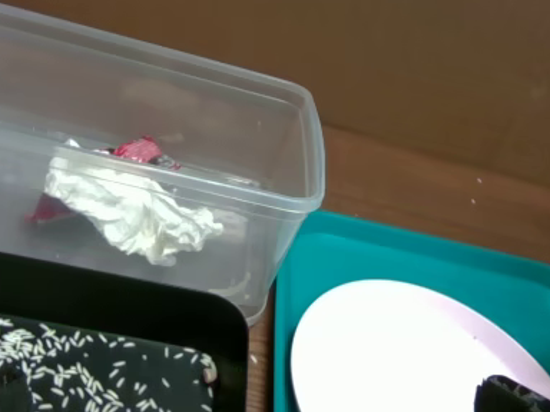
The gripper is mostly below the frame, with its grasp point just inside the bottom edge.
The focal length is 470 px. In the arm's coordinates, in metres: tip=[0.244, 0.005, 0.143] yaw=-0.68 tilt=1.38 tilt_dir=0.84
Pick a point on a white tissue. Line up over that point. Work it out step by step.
White tissue: at (153, 228)
Spot straight below the gripper: below the image
Offset right in the image ~ -0.036 m
Offset up in the image ~ 0.162 m
Image right, in the arm's axes = (cos(yaw), sin(yaw)) = (cos(-0.68), sin(-0.68)) = (0.778, -0.629)
Image up, in the arm's axes = (-sin(yaw), cos(yaw)) = (0.629, 0.778)
Move = offset right * image right + offset up * image up = -0.036 * (0.778, -0.629) + 0.162 * (0.629, 0.778) = (0.074, 0.149) m
New position = tip + move = (0.244, 0.005) + (0.074, 0.149) = (0.318, 0.154) m
Distance to move = sqrt(0.074**2 + 0.149**2) = 0.166 m
Lined up to begin with (within 0.02 m)? 0.166 >= 0.02, so no
